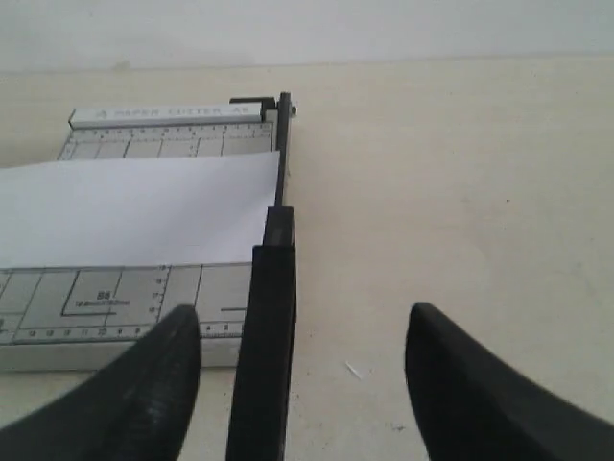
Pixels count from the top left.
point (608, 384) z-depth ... 269 millimeters
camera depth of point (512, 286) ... 317 millimeters
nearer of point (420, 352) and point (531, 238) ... point (420, 352)
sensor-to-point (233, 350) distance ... 269 millimeters
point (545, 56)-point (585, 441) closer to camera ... point (585, 441)
